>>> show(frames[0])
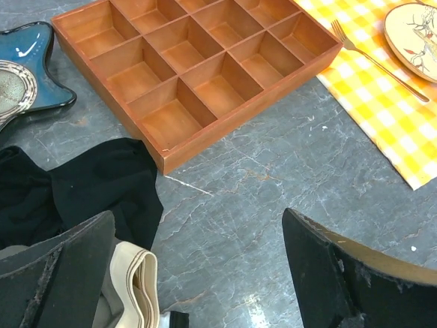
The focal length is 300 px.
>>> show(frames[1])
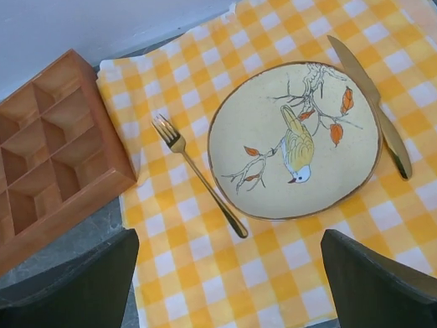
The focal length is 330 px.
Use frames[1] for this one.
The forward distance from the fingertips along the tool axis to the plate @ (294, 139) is 8.5 in.
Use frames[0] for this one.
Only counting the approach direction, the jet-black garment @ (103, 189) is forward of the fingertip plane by 4.7 in.
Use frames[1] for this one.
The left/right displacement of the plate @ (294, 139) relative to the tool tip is 3.0 in right.
